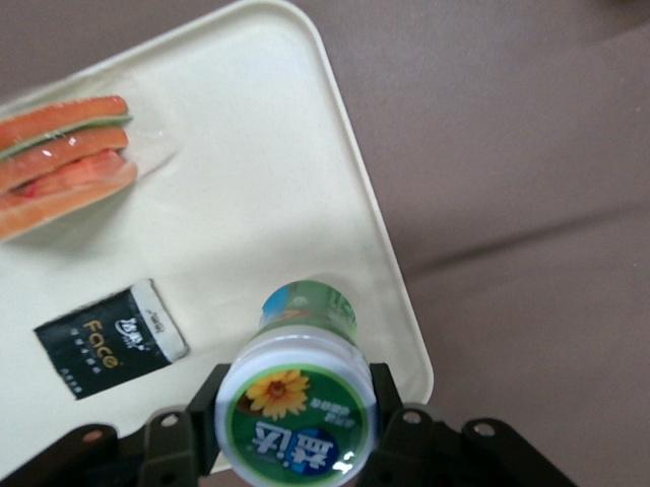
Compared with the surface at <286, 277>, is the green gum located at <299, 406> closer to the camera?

Yes.

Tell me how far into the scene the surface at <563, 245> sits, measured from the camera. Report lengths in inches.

About 9.1 in.

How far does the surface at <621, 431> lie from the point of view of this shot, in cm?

It's about 25.3 cm away.

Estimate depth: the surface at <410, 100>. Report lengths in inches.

About 8.7 in from the camera.

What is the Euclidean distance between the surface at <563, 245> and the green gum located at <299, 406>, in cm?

It comes to 19.1 cm.

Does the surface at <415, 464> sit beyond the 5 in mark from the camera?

No.

